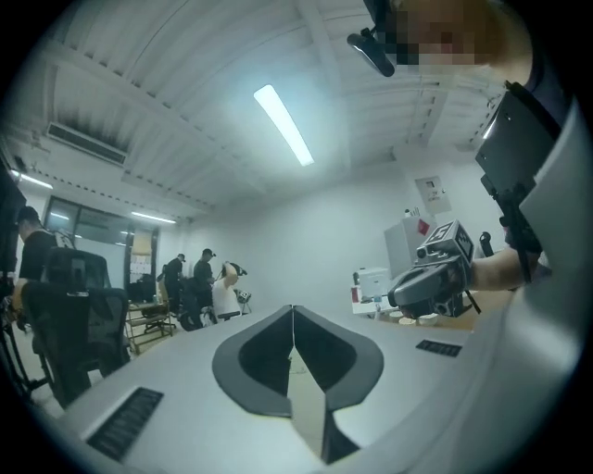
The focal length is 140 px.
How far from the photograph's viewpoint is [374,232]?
1996mm

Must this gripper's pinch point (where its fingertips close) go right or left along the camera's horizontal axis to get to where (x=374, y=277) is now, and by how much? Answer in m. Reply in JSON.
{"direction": "right", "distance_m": 0.789}

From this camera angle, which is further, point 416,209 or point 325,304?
point 325,304

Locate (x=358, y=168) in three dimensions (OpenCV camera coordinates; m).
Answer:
(1.231, -1.211, 2.328)

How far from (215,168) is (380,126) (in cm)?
285.1

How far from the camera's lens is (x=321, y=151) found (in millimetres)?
2131

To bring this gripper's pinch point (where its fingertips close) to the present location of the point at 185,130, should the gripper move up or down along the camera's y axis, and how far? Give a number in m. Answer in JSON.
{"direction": "up", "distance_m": 1.294}

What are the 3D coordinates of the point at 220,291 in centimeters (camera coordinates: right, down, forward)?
(-77.4, 63.9, 135.0)

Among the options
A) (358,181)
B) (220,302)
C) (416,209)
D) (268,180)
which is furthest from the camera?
(268,180)

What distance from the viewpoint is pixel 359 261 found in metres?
2.011

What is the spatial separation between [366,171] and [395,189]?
0.603 m

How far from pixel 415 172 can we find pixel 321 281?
7.887ft

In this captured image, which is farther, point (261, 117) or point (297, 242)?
point (297, 242)

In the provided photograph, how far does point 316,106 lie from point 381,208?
1770 millimetres

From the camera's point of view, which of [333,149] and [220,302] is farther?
[333,149]

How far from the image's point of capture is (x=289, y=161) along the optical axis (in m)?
2.321

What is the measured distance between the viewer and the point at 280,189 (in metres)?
2.890

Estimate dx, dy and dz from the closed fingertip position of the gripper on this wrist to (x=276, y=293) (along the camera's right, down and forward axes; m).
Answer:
(-0.301, 1.090, 2.336)

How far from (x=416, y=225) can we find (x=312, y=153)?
6.187 feet

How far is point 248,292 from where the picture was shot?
2691 mm

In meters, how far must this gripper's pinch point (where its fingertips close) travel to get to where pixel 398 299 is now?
0.151

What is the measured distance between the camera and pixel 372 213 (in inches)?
81.38

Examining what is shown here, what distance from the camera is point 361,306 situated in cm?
100.1

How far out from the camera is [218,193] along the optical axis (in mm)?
3015

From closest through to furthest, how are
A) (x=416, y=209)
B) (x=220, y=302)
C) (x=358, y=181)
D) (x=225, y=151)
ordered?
(x=220, y=302) → (x=416, y=209) → (x=225, y=151) → (x=358, y=181)

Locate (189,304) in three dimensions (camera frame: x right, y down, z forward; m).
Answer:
(-1.128, 0.789, 1.223)

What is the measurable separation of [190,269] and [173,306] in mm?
1316
